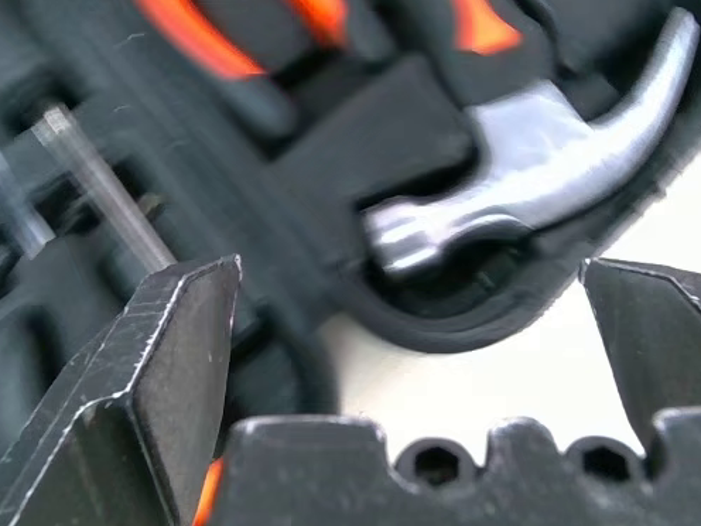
**Question:** Is it more than 90 mm from the camera to the spot at (346,132)?
**Answer:** yes

**Question:** If I'm looking through this camera, how far away is the spot at (215,85)?
**Answer:** 158 mm

**Question:** How far is the spot at (36,64) from the spot at (335,185)?
**Answer:** 99 mm

**Question:** Which object lies further away from the lens, the spot at (327,314) or the spot at (36,64)?
**Answer:** the spot at (36,64)

